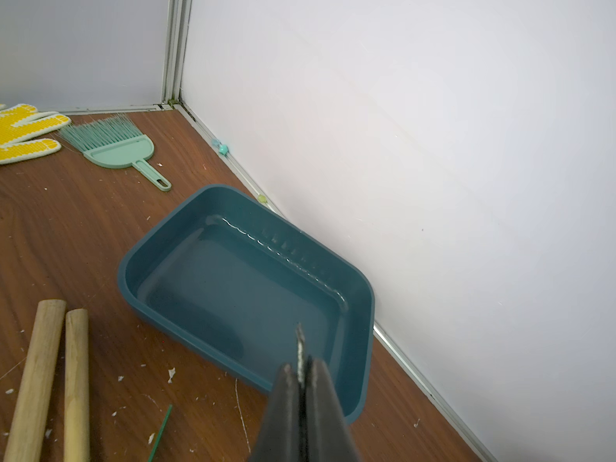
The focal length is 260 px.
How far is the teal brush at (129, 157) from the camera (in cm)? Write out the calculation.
True size: about 20.1 cm
Opposite edges: (90, 123), (167, 190)
Size in the image = sqrt((167 - 90)^2 + (190 - 123)^2) = 102 px
Distance = focal length * true size / size in the image = 260 * 20.1 / 102 = 51.2 cm
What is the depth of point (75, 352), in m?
0.294
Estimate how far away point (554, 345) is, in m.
0.352
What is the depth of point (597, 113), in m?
0.268
